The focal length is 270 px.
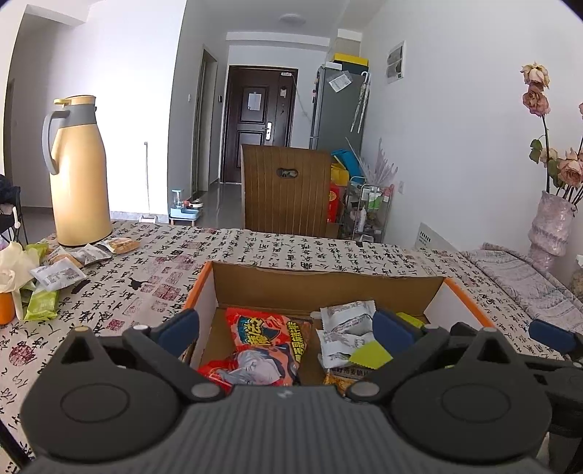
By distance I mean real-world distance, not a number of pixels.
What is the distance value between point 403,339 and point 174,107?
2.899 m

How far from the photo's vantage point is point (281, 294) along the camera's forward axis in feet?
1.128

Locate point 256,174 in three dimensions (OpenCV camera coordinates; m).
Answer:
(-0.121, -0.281, 1.072)

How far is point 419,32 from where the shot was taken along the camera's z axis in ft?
4.358

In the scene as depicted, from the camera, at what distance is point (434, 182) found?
1355 millimetres

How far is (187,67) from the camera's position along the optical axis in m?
2.381

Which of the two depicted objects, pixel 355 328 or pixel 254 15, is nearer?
pixel 355 328

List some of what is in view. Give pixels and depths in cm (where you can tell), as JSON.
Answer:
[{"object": "tall yellow thermos jug", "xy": [78, 175], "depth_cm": 41.2}, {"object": "patterned tablecloth", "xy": [255, 252], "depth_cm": 53.0}, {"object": "open cardboard box", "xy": [328, 283], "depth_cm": 33.9}, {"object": "red snack bag", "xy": [262, 343]}]

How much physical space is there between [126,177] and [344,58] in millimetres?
2769

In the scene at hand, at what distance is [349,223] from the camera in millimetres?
2150

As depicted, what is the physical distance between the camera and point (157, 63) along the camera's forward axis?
2.016 metres

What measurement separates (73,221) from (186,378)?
556mm

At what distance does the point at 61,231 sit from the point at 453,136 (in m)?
1.612

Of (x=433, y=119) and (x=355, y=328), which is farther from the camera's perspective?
(x=433, y=119)

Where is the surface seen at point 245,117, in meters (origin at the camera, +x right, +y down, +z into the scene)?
(-0.707, -2.158, 4.255)

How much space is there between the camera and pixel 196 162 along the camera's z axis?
3428 millimetres

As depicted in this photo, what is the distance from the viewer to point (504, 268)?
53.3 centimetres

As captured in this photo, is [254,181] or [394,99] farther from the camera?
[394,99]
